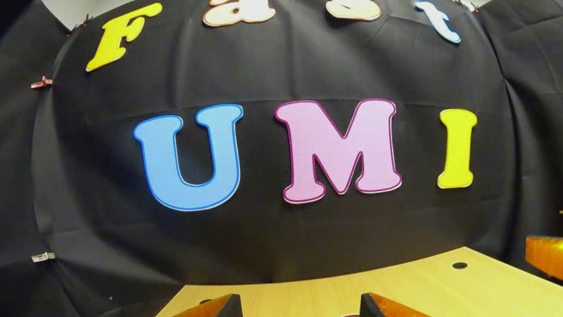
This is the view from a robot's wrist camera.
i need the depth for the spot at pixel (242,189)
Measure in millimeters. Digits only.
629
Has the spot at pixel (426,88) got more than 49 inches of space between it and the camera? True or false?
false
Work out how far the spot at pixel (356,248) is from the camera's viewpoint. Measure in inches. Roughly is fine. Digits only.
26
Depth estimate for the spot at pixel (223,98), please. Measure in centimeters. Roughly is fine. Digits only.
62
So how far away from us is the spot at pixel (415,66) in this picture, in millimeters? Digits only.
652
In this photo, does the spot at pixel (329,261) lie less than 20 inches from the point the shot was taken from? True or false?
false
